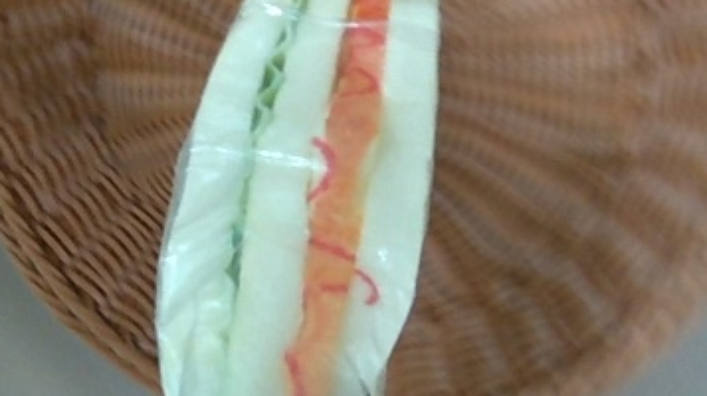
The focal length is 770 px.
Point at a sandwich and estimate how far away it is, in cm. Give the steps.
Position in the image: (300, 270)
Opposite edges: (159, 274), (407, 315)
Span in pixels = sqrt((407 - 159)^2 + (315 - 274)^2) = 251 px
Physical span ≈ 4.6 cm
Distance from the camera = focal length * physical span / span in pixels = 770 * 4.6 / 251 = 14.1 cm
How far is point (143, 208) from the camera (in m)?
0.33
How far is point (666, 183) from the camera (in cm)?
26.7
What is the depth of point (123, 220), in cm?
32.2
